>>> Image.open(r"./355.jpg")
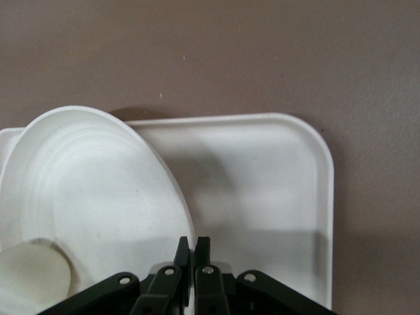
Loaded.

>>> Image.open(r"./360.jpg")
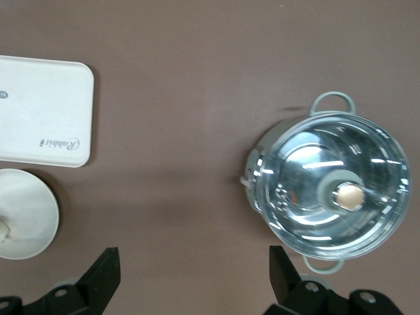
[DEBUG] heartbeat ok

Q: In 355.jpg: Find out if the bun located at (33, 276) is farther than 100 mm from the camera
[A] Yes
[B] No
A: [A]
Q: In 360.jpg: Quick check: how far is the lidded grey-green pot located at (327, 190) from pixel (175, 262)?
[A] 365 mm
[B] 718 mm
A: [A]
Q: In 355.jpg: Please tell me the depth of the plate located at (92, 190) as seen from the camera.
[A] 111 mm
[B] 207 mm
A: [B]
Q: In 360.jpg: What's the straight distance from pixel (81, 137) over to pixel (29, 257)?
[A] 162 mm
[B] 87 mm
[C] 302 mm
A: [C]
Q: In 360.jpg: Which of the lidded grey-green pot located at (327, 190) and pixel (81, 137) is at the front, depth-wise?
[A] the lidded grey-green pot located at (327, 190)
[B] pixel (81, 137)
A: [A]
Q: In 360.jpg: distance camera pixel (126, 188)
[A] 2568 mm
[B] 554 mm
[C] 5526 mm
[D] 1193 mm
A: [B]
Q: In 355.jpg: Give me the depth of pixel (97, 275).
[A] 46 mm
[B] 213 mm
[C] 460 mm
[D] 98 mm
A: [B]
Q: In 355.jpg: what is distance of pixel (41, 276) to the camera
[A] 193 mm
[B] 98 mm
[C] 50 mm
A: [A]
